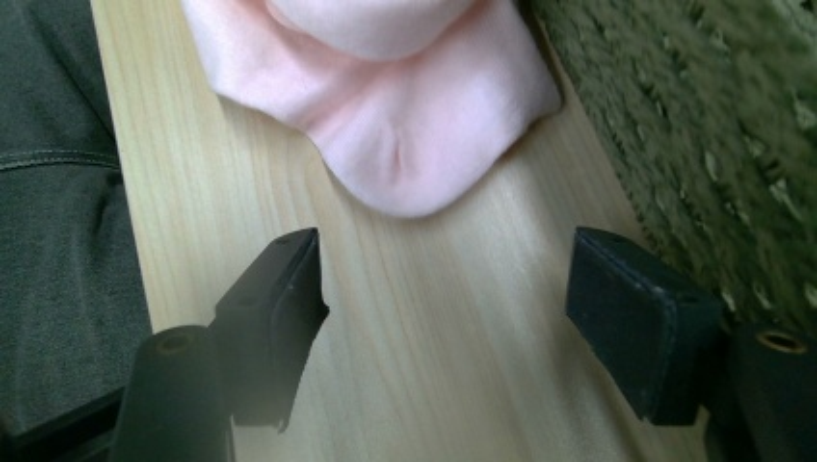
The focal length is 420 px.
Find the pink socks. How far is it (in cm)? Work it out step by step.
Position in the image: (405, 99)
Endpoints: (253, 108), (557, 108)
Span in pixels = 557 − 253 = 304 px
Actual span ≈ 9.7 cm
Distance = focal length × actual span / span in pixels = 420 × 9.7 / 304 = 13.4 cm
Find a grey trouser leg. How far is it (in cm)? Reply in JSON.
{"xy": [60, 220], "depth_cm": 25.5}
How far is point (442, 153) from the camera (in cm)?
13.3
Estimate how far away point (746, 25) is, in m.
0.063
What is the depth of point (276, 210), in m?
0.146
